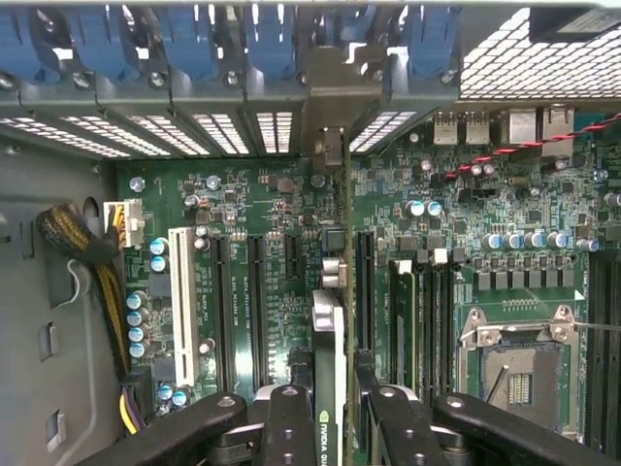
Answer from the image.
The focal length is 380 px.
(1) Give me the range from the camera to the empty processor socket.
Solution: 230 mm
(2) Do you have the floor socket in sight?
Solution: No
(3) The spot at pixel (x=478, y=322) from the spot at pixel (x=532, y=196), distance?
Solution: 81 mm
(4) If I'm looking through this camera, how far away is the spot at pixel (x=436, y=236)?
Solution: 221 mm
(5) Would the motherboard seen at (x=252, y=281) be more than 420 mm from the camera in this shot?
Solution: No
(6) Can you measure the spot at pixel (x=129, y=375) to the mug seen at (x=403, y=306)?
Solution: Mug not visible
